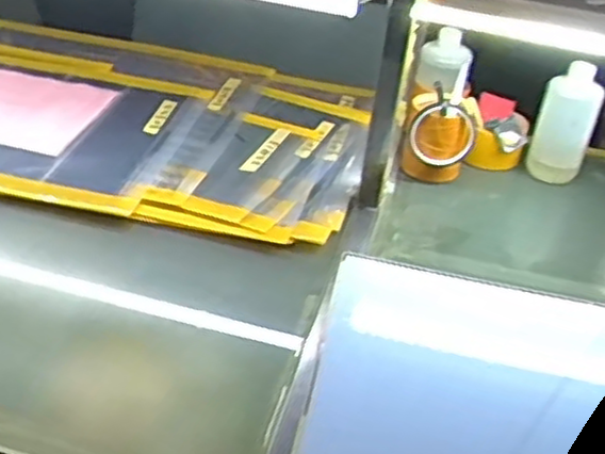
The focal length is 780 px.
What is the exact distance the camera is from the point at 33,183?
98.9 centimetres

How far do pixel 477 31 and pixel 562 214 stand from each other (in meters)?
0.288

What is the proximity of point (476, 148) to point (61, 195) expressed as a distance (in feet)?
1.956

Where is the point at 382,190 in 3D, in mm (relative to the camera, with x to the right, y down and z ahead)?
(111, -51, 1080)

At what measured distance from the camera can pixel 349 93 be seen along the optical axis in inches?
53.55

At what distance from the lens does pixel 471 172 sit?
45.88 inches

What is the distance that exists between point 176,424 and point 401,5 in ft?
2.162

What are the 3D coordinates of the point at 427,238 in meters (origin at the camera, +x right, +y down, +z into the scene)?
(0.168, 0.015, 1.055)

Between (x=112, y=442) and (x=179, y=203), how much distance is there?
1.209ft

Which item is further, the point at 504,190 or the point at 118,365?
the point at 504,190

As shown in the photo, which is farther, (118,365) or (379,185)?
(379,185)

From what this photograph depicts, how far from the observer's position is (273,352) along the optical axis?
122.2 cm

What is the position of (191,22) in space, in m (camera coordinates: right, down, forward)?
(-0.205, -0.376, 1.444)

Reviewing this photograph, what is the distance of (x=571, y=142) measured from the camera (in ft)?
3.732

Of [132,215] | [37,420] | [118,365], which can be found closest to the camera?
[37,420]

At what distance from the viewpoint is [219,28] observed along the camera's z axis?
4.763 ft

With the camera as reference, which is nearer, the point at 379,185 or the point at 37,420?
the point at 37,420

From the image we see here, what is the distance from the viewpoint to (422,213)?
1.093 m

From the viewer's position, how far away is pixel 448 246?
3.464 ft

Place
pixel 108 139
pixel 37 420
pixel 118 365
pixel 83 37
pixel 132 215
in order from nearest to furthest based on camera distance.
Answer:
pixel 37 420 < pixel 118 365 < pixel 132 215 < pixel 108 139 < pixel 83 37

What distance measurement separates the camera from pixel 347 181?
1.107 m

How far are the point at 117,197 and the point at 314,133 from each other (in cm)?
34.8

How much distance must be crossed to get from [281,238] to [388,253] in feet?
0.448
